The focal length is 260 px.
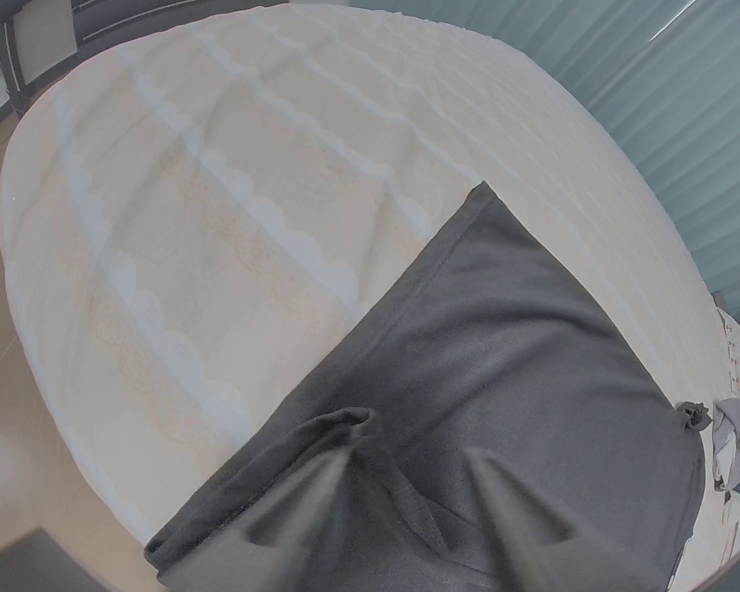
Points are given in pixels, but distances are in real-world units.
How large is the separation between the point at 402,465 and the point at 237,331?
0.094 m

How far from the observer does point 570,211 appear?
0.253 metres

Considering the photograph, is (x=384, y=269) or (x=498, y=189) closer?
(x=384, y=269)

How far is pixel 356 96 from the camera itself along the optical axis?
219mm

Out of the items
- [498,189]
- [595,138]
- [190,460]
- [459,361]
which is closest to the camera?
[190,460]

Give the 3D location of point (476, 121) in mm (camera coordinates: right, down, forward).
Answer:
(119, -210, 267)

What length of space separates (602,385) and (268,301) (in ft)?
0.812

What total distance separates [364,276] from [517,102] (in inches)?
18.53

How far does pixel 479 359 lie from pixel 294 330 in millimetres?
99

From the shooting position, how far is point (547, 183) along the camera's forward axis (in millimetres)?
258

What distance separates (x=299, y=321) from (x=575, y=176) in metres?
0.430

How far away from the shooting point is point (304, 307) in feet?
0.415

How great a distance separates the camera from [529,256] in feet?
0.603

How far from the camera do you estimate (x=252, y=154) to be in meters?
0.156

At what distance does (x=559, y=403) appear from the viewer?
14.1 centimetres

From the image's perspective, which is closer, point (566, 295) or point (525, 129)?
point (566, 295)

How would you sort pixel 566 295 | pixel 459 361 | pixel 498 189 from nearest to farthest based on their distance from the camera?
pixel 459 361 → pixel 566 295 → pixel 498 189

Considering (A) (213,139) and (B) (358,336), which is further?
(A) (213,139)

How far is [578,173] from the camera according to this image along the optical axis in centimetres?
31.9

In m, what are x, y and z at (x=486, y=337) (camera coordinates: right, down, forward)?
(0.067, 0.023, 0.143)

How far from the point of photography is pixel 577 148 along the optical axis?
379 mm

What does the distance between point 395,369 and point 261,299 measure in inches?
2.82

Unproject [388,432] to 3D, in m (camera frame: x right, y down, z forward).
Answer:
(0.007, 0.060, 0.109)
